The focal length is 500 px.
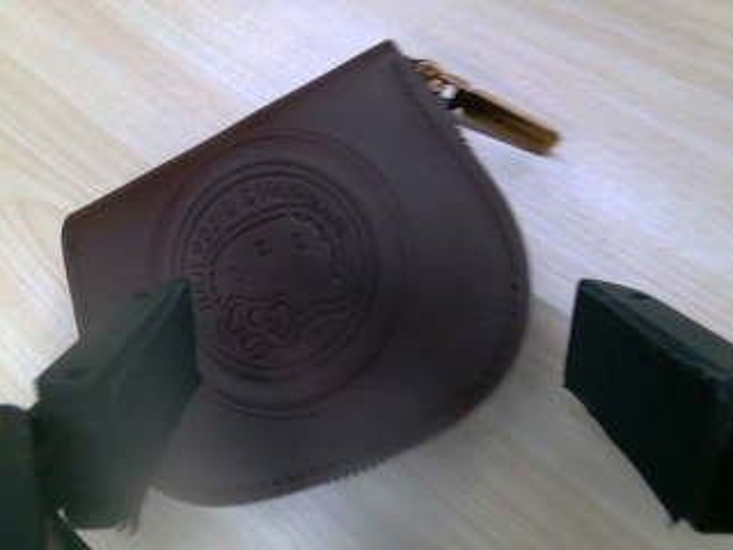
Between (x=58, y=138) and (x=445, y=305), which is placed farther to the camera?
(x=58, y=138)

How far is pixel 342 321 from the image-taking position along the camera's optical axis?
0.11m

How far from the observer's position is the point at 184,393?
89 mm

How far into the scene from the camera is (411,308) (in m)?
0.10

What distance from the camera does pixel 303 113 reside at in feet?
0.37

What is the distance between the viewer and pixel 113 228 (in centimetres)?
11.9

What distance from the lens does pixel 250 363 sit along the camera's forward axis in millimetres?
110

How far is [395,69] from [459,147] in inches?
0.91

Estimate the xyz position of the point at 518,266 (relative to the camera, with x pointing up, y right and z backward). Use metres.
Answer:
(0.002, 0.031, -0.104)

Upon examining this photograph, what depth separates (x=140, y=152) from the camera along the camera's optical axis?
151mm

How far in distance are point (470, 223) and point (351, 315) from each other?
32mm

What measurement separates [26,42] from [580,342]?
192 millimetres

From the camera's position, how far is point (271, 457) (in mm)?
111

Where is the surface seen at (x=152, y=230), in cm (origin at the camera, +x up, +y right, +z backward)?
(1.1, -5.2, -11.7)

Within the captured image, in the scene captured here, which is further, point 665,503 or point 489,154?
point 489,154

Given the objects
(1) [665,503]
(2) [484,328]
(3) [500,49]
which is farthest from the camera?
(3) [500,49]

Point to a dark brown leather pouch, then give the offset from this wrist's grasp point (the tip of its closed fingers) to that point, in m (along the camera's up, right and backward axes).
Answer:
[310,310], offset (-0.001, -0.014, 0.004)

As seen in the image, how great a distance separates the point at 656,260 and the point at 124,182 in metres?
0.15
